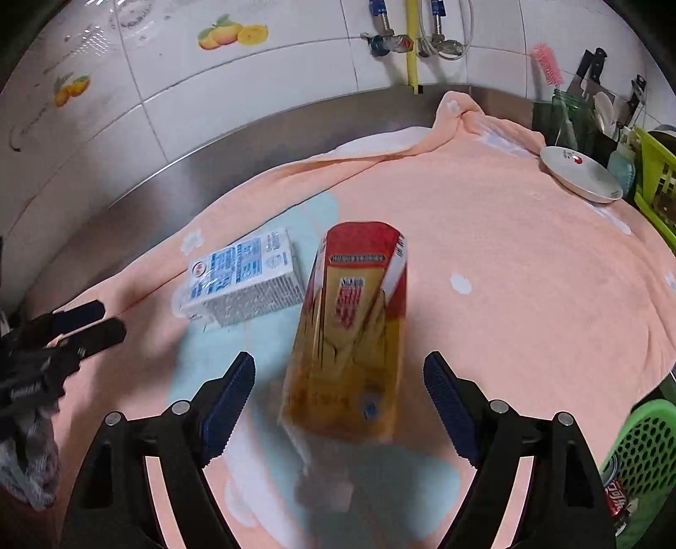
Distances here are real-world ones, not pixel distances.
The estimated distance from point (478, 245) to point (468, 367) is 0.132 m.
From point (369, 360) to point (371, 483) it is 0.088 m.
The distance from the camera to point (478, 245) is 0.233 m.
